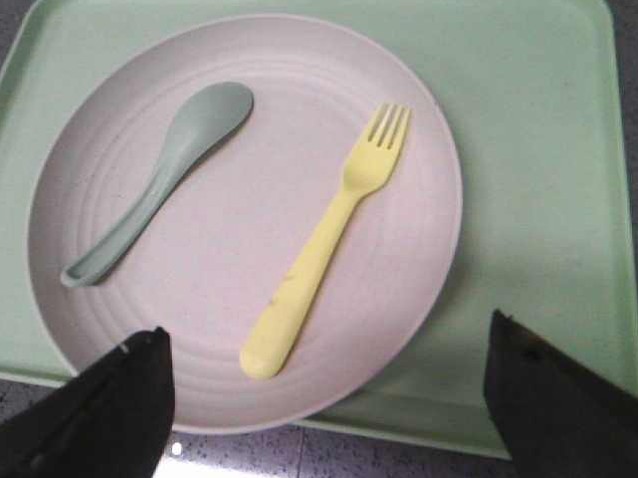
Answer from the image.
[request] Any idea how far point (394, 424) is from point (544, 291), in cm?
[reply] about 9.7cm
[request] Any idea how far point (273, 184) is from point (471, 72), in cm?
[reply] about 13.4cm
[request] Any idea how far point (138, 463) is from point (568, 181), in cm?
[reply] about 24.4cm
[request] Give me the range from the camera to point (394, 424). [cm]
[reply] about 23.1cm
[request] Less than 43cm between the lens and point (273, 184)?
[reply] yes
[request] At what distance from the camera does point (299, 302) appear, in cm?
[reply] about 25.0cm
